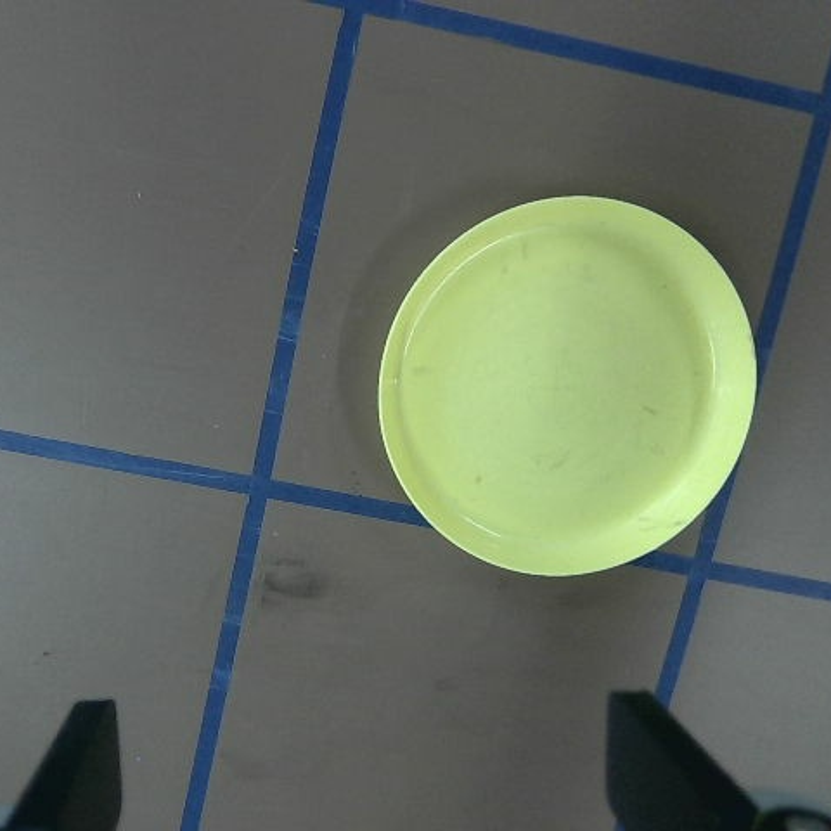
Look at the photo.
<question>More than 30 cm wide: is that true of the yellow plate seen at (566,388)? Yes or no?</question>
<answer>No.</answer>
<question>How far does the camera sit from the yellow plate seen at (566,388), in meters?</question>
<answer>It's about 0.403 m away.</answer>
